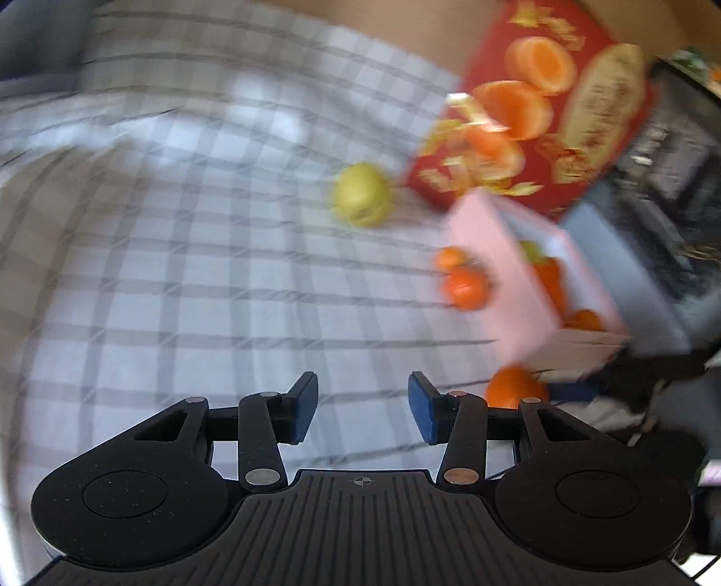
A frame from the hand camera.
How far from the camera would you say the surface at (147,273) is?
19.3 cm
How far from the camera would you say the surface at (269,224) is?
27.2 cm
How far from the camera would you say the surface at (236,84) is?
26.2 cm
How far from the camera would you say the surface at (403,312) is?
27.1 cm
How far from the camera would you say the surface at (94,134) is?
21.1 cm
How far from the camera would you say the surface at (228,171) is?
29.0 cm
